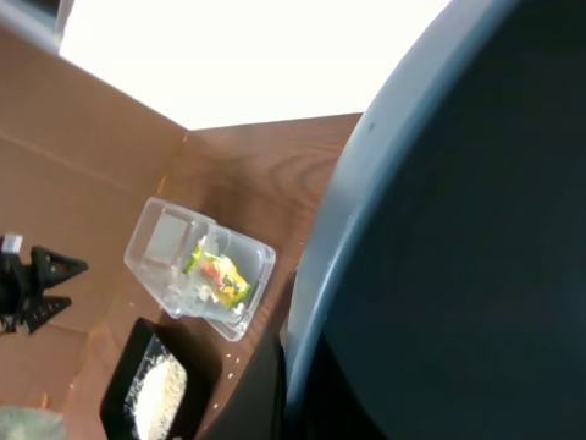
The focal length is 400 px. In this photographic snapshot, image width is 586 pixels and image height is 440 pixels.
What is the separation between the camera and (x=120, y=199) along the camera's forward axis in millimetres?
1013

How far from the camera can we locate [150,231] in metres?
0.741

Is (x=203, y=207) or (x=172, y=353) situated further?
(x=203, y=207)

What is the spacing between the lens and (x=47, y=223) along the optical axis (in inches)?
36.76

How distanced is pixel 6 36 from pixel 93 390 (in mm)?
798

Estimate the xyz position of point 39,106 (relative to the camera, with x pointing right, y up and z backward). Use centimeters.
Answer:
(-57.5, 25.6, -87.9)

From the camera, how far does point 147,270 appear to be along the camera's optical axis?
70.1 cm

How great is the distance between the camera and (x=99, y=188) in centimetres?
98.1

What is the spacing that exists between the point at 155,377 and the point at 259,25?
58.6 cm

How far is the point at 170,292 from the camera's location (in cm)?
57.9

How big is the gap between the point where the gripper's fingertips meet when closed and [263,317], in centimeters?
44.2

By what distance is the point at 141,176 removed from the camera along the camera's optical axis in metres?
1.032

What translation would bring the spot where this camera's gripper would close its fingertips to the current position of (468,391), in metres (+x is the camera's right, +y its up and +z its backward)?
(0.059, -0.022, -0.035)

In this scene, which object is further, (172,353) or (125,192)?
(125,192)

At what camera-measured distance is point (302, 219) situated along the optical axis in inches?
21.40

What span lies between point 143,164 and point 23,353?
0.554 meters

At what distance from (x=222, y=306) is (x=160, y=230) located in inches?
10.37

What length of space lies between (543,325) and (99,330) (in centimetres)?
109.7

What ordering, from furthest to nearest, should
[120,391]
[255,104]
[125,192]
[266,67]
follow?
[125,192] > [120,391] > [255,104] > [266,67]

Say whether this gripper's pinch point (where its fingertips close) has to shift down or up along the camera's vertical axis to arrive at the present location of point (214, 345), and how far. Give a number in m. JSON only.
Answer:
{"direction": "down", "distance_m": 0.152}

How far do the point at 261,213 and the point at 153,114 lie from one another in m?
0.567

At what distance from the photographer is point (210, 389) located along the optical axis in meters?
0.549

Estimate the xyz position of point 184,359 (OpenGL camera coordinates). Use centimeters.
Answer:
(-16.6, -21.4, -60.3)

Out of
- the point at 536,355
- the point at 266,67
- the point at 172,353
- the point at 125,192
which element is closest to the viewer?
the point at 536,355

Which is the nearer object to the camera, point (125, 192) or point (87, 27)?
point (87, 27)

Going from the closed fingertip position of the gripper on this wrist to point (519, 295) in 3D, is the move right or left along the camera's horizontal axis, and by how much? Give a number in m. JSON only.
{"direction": "right", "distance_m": 0.076}

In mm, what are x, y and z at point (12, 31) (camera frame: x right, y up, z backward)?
(-600, 404, -825)
